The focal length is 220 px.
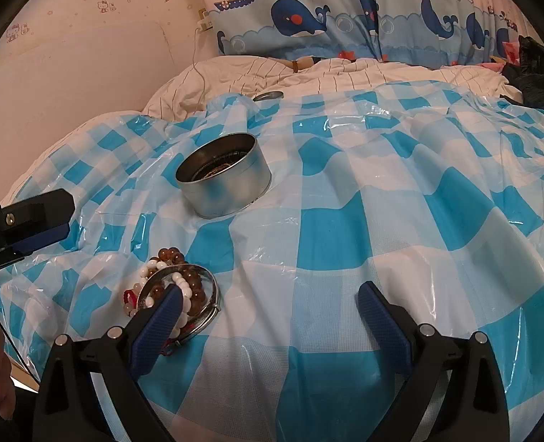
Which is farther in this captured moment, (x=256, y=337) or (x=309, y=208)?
(x=309, y=208)

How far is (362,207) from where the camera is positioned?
0.142 metres

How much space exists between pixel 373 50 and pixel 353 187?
97.3cm

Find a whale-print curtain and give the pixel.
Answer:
(341, 18)

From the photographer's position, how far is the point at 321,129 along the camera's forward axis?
11.67 inches

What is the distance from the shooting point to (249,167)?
202 millimetres

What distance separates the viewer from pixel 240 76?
0.809 meters

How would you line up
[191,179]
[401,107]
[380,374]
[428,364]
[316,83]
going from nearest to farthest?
[428,364], [380,374], [191,179], [401,107], [316,83]

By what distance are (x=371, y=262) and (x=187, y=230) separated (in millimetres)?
177

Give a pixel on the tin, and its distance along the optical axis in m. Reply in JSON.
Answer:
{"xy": [226, 178], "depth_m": 0.192}

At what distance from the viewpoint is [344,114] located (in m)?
0.309

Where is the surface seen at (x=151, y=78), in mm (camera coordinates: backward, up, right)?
(-795, 707, -595)

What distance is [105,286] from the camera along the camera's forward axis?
0.157 meters

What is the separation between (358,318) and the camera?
0.098m

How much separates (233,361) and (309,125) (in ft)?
1.027

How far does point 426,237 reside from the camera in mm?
114

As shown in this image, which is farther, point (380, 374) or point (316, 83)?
point (316, 83)

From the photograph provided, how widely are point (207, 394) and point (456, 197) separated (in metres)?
0.195

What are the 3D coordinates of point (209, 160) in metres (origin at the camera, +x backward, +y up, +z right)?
(-0.267, 0.077, -0.080)
